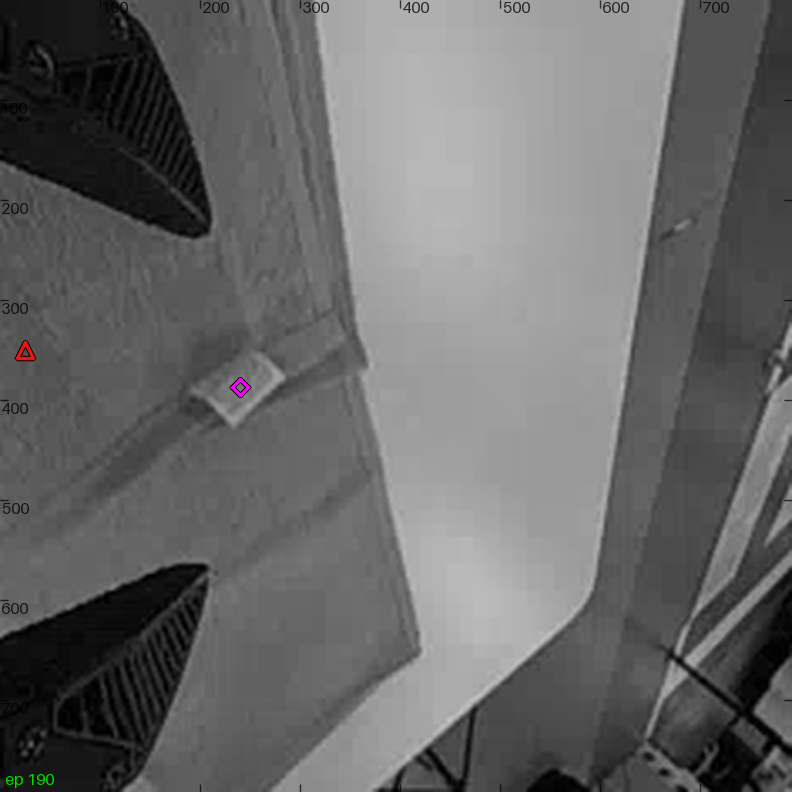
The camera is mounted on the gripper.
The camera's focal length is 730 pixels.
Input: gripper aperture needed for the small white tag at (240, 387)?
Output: About 3.0 centimetres
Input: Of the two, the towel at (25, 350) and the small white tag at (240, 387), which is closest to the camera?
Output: The towel
